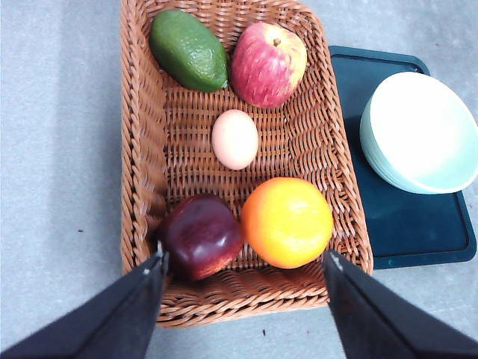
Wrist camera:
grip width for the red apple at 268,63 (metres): 0.069
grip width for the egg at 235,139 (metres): 0.043
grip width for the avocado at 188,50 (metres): 0.056
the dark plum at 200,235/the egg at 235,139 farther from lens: egg
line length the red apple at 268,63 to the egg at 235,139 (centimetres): 7.3
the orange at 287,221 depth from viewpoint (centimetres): 26.7
